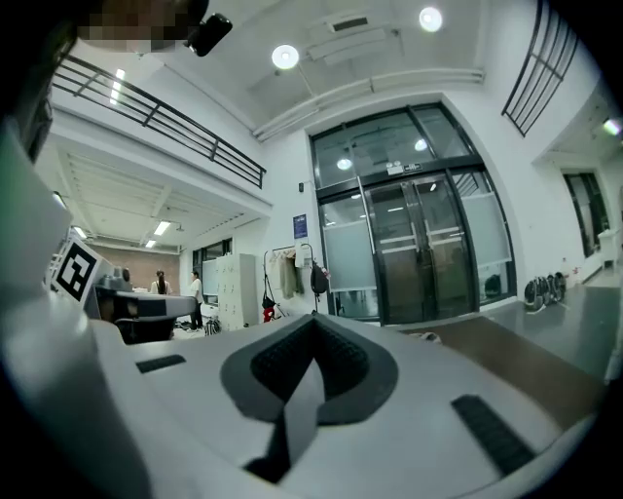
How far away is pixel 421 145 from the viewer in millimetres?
2250

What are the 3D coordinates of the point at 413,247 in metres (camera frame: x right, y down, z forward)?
(1.624, 0.050, 2.137)

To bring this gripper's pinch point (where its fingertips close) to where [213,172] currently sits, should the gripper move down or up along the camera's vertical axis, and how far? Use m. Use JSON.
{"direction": "up", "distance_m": 1.155}

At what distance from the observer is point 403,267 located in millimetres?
2175

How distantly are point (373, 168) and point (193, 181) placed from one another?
10.226 ft

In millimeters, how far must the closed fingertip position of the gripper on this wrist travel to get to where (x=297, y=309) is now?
2716

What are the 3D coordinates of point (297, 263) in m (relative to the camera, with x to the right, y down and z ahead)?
(-0.265, 0.317, 2.347)

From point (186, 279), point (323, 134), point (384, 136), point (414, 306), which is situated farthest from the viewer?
point (186, 279)

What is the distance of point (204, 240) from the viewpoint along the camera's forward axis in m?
4.37

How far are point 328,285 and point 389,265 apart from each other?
44.97 inches

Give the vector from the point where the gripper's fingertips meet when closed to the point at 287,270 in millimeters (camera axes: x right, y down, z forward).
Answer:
(-399, 358, 2136)

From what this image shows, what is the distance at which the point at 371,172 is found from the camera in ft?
8.64

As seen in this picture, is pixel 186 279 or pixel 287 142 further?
pixel 186 279

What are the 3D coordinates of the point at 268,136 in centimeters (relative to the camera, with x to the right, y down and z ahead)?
(-124.3, -291.7, 339.7)

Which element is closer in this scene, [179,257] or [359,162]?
[359,162]

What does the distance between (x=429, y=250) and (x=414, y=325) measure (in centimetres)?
121.1

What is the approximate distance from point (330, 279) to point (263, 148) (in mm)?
3905

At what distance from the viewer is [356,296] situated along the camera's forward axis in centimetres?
250.5

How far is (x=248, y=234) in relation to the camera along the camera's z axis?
11.073 feet

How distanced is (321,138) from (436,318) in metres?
4.51

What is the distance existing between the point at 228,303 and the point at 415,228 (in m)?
3.87

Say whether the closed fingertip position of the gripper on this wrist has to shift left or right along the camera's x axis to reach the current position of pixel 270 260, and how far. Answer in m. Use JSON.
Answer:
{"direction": "left", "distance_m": 0.760}

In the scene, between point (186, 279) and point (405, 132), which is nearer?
point (405, 132)

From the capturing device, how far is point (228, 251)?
166.78 inches

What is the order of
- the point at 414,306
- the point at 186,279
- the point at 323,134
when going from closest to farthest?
1. the point at 414,306
2. the point at 323,134
3. the point at 186,279

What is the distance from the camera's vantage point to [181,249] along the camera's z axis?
535.6cm

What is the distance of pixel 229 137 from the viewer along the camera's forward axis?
252.8cm
